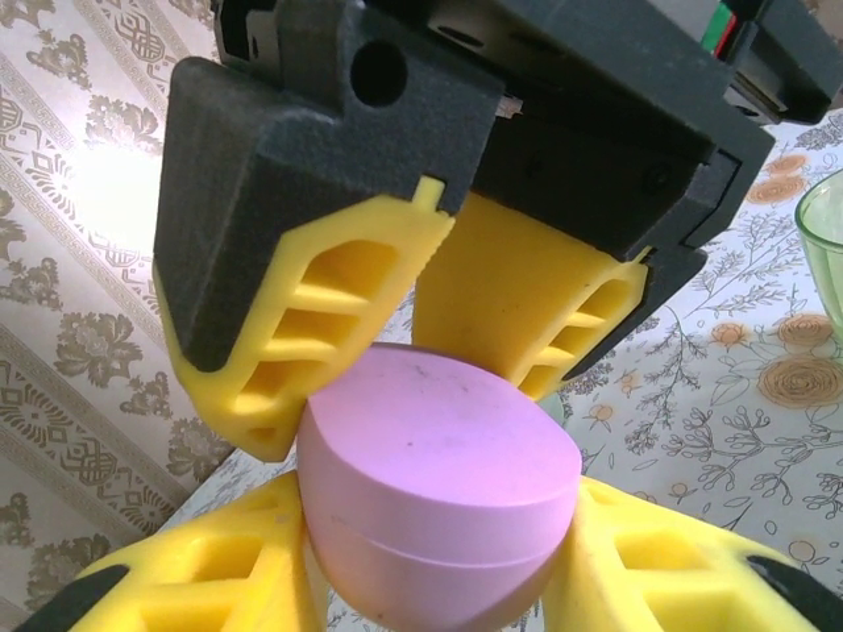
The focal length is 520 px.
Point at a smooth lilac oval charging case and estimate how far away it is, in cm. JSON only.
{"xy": [440, 479], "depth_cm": 6.1}
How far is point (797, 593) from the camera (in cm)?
5.4
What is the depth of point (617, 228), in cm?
8.5
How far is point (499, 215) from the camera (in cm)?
10.8
